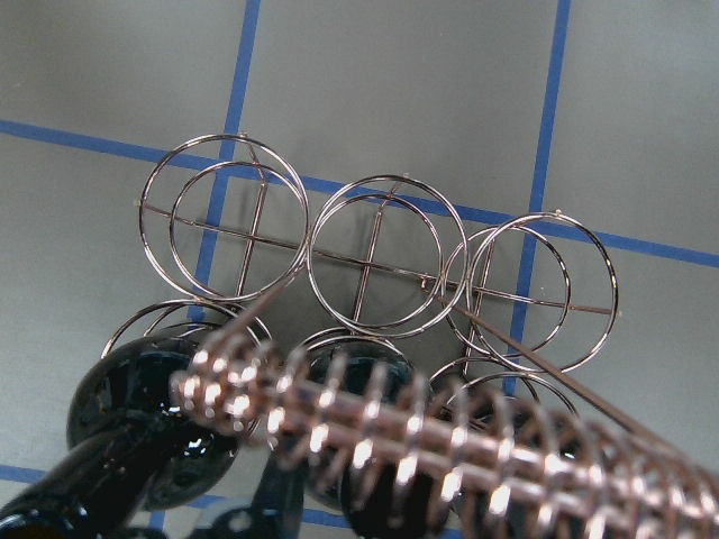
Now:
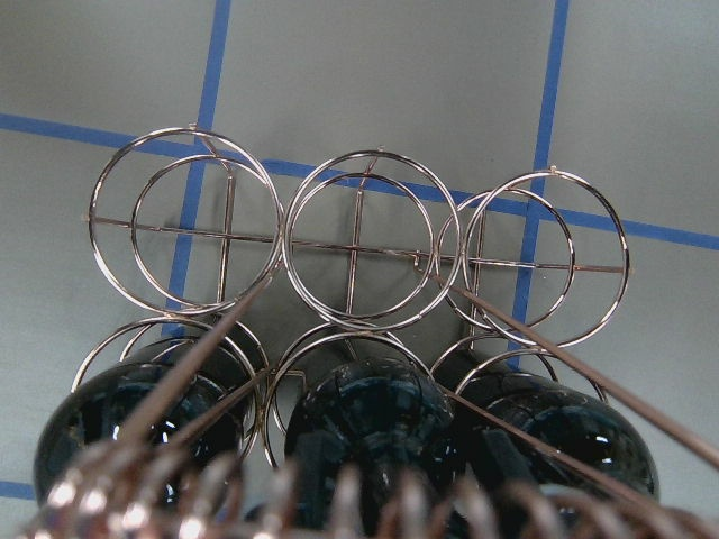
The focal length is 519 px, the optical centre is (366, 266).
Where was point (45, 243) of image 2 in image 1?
[80, 247]
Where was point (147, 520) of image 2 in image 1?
moved
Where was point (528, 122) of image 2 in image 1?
[528, 144]
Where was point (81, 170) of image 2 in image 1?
[115, 181]
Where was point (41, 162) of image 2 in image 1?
[79, 173]
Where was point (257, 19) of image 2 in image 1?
[281, 47]
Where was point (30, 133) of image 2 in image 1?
[70, 146]
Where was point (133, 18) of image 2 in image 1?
[167, 44]
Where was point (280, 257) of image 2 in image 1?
[297, 265]
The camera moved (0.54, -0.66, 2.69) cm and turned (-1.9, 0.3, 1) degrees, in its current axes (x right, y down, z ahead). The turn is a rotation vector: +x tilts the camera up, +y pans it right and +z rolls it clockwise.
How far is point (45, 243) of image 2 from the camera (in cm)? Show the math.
In image 1: (80, 247)
Lens distortion: small
Without the rotation = (80, 247) rotated by (1.9, -0.3, -1) degrees = (76, 235)
Parallax in x = 76 - 45 = 31 px
Pixels from centre = 76 - 366 = -290 px
Depth = (focal length * move right - pixels from centre * move ahead) / parallax = (519 * 0.54 - (-290) * 2.69) / 31 = (280.26 - (-780.1)) / 31 = 1060.36 / 31 = 34.2 cm
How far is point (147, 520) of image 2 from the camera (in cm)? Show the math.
In image 1: it moved, so can't triangulate
Estimated depth: about 16.8 cm
